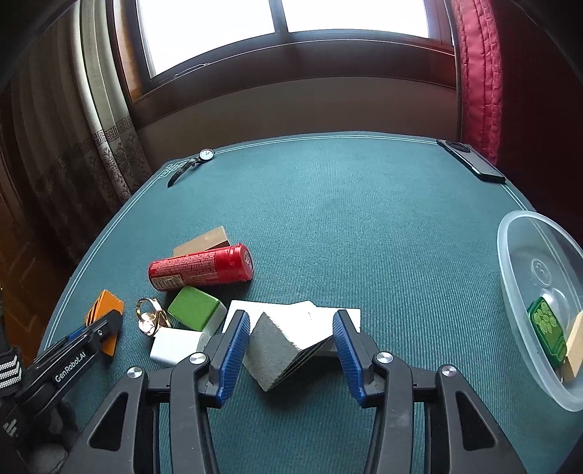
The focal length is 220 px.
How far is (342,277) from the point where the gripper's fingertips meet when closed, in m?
0.062

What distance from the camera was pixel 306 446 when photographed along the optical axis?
0.317 feet

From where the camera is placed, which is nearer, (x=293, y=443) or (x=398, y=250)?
(x=293, y=443)

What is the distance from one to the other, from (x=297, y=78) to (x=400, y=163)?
0.393 metres

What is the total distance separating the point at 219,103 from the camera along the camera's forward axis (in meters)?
0.515

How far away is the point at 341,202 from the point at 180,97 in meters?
0.640

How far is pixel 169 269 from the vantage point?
163mm

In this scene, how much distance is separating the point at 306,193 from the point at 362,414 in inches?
9.07

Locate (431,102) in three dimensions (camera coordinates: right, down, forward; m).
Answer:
(0.382, -0.425, 0.421)

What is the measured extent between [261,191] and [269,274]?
0.454 ft

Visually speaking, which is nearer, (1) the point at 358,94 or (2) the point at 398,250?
(2) the point at 398,250

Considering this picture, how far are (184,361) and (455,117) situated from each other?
2.496 ft

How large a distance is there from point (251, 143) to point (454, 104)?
22.73 inches

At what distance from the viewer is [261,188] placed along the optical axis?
0.285 meters

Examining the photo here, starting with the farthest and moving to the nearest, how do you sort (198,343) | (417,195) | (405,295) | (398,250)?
(417,195)
(398,250)
(405,295)
(198,343)

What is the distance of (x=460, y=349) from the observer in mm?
116

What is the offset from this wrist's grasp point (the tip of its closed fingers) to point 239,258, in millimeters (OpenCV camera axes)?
(-40, -35, 31)

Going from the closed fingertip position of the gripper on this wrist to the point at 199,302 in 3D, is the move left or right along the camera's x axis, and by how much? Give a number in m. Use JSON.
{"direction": "left", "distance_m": 0.070}

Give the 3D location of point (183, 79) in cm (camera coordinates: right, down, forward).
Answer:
(-32.9, -53.1, 45.5)

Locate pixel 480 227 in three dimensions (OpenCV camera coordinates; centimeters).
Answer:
(21.0, -3.3, 18.7)

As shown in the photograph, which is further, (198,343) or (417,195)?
(417,195)

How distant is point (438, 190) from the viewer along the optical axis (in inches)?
9.34

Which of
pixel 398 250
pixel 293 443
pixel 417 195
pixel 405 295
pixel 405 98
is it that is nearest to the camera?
pixel 293 443

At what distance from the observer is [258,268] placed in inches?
7.58

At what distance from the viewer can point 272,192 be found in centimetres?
27.3

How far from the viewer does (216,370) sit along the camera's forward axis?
0.230ft

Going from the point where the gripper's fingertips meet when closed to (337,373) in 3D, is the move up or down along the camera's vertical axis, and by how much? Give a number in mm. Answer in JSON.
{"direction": "down", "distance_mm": 36}
